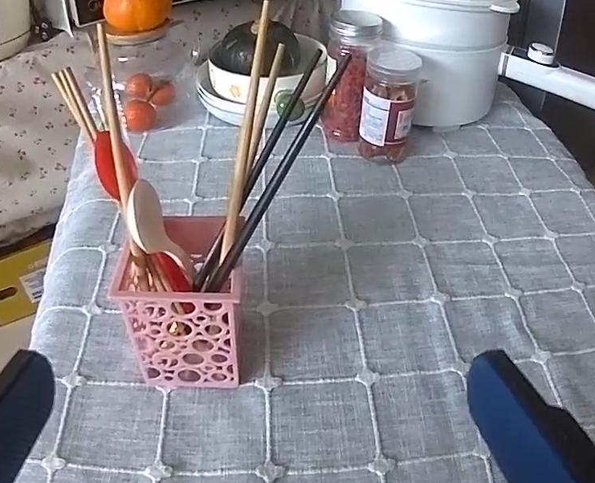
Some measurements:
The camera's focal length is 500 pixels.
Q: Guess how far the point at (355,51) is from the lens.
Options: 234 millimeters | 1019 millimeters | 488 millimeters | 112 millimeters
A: 488 millimeters
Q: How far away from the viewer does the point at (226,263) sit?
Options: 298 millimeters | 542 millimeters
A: 298 millimeters
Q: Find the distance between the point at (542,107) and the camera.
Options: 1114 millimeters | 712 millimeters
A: 712 millimeters
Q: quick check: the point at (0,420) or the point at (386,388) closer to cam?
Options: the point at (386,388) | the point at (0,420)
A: the point at (0,420)
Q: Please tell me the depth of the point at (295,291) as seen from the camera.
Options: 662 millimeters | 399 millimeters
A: 399 millimeters
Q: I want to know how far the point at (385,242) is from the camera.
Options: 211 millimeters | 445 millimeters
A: 445 millimeters
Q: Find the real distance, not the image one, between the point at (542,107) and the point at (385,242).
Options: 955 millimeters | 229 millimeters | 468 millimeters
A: 468 millimeters
